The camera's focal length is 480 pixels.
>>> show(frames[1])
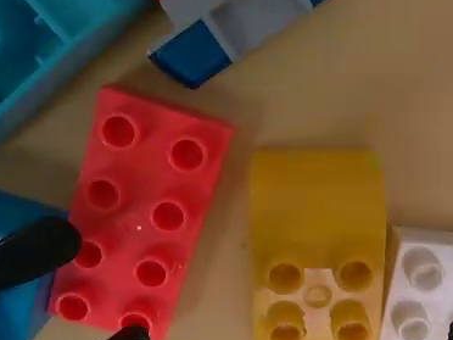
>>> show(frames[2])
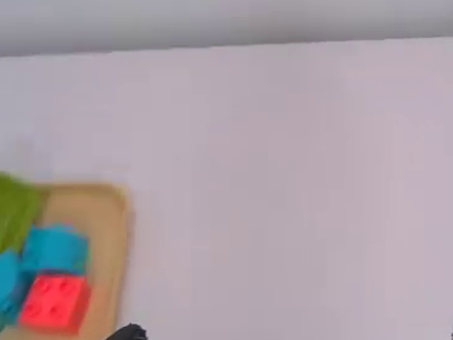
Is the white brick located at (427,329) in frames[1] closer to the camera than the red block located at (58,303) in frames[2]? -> Yes
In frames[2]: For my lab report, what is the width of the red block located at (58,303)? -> 1.5 inches
